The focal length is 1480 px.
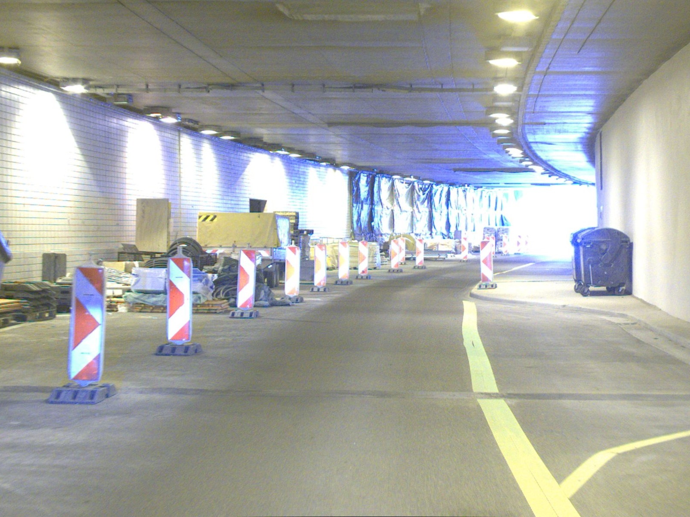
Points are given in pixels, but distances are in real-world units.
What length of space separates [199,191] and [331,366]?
1009 inches

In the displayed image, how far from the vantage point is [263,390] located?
14.3 m

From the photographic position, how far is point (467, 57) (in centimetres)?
2455

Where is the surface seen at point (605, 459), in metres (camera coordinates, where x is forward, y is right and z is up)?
(10.06, 1.78, -1.36)

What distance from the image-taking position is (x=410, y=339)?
831 inches

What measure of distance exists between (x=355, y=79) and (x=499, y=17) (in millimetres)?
8969

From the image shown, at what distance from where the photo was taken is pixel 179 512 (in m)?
8.05

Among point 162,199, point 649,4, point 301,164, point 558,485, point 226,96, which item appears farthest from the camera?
point 301,164

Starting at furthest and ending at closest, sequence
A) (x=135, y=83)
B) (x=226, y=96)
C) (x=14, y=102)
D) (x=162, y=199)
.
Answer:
1. (x=162, y=199)
2. (x=226, y=96)
3. (x=135, y=83)
4. (x=14, y=102)

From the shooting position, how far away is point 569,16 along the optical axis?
18.7 m

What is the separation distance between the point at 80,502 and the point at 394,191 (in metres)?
68.9

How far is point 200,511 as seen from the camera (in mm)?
8101

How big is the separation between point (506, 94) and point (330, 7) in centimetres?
1269

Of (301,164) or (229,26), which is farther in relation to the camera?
(301,164)

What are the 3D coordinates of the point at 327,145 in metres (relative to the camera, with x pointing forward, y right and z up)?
(51.61, -0.60, 3.93)

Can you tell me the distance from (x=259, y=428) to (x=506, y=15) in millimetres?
8794

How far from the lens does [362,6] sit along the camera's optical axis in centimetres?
1916

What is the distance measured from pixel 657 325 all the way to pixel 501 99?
10102 mm

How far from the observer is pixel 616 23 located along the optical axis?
2032 cm

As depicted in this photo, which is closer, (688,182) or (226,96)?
(688,182)

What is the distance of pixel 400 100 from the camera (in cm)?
3343

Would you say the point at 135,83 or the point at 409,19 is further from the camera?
the point at 135,83

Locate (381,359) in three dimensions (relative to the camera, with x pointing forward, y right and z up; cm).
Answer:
(1760, 43, -120)
